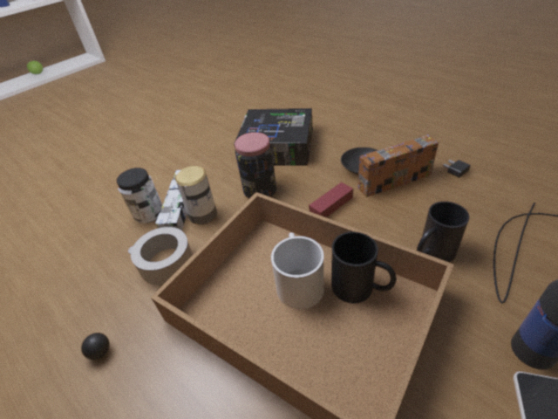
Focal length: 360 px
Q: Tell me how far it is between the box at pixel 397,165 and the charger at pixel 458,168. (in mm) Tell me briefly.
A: Estimated: 166 millimeters.
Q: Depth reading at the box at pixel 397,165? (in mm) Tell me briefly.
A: Estimated at 808 millimeters.
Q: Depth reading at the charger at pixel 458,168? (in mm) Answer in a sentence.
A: It's roughly 855 millimeters from the lens.
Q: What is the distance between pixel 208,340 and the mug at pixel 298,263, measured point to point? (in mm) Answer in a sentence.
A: I get 216 millimeters.
